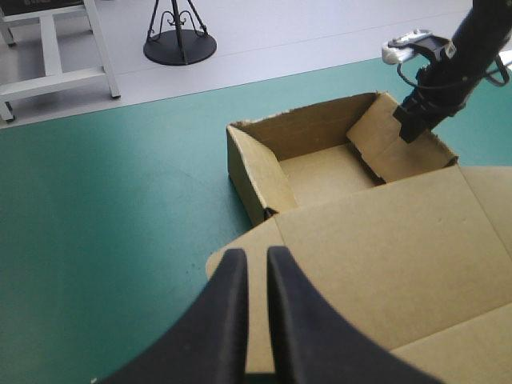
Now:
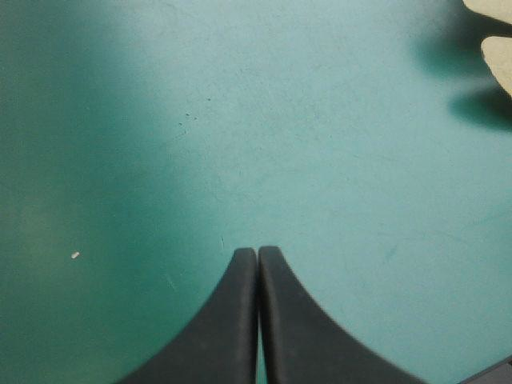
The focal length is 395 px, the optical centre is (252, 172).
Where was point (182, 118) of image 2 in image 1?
[189, 267]
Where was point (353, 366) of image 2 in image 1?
on the gripper
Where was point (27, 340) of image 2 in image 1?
out of view
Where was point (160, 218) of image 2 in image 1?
hidden
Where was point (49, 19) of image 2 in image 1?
[94, 180]
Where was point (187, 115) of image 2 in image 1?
[193, 265]
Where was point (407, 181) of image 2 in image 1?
hidden
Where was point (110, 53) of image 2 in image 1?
[138, 210]
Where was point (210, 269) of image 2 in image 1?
out of view
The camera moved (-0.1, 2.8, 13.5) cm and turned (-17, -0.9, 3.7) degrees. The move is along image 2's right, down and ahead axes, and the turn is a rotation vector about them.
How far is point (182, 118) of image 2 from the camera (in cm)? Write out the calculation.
In image 1: (189, 267)
Lens distortion: small
With the camera's turn undone = (189, 267) rotated by (17, 0.9, -3.7) degrees = (199, 152)
Disparity in y = 152 - 118 = 34 px
Pixels from centre = 152 - 172 = -20 px
Depth = (focal length * move down - pixels from centre * move ahead) / disparity = (395 * 2.8 - (-20) * 13.5) / 34 = (1106 - (-270)) / 34 = 1376 / 34 = 40.5 cm
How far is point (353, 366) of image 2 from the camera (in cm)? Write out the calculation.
In image 1: it moves with the camera, so can't triangulate
Depth ≈ 6.1 cm
